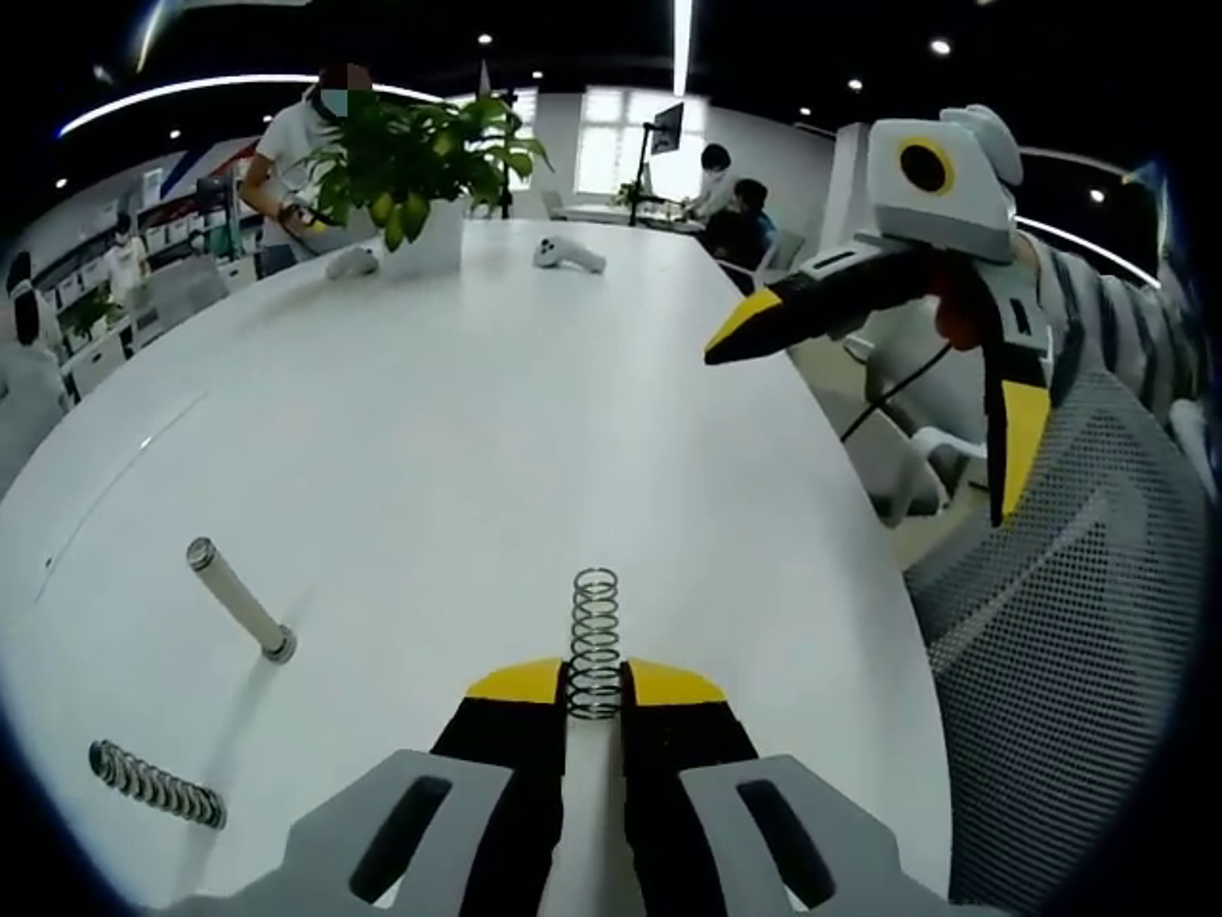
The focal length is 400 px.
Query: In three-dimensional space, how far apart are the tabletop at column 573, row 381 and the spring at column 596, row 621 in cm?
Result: 19.0 cm
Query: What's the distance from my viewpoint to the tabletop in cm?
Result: 28.7 cm
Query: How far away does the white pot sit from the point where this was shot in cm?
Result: 52.4 cm
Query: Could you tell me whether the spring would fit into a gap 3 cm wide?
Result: Yes
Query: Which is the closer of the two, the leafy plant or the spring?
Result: The spring
